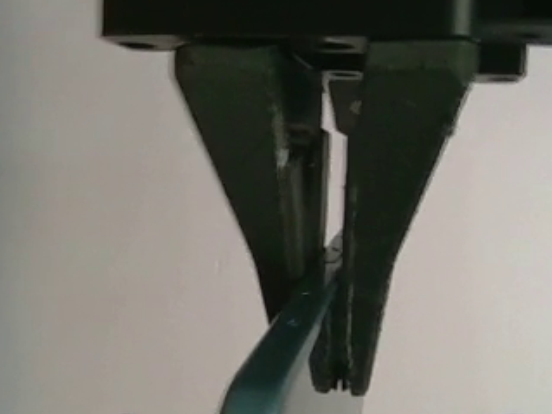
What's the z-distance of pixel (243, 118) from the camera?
I'd estimate 12.9 centimetres.

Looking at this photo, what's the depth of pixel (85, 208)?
I'd estimate 57.8 centimetres.

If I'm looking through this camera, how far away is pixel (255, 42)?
12.6 centimetres.

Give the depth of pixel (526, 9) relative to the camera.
That's 12.9 centimetres.

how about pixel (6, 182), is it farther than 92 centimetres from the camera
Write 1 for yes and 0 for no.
0

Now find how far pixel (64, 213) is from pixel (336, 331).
Around 47.6 centimetres, point to point.

